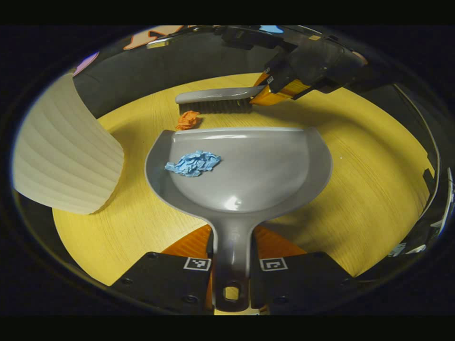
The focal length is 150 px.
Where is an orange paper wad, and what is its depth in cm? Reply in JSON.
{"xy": [187, 120], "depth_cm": 22.9}
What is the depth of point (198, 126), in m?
0.247
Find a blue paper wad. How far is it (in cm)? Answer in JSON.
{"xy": [192, 163], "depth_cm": 18.3}
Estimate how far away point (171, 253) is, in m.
0.082
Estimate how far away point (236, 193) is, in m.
0.171
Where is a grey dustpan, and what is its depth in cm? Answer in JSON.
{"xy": [245, 175], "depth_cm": 18.3}
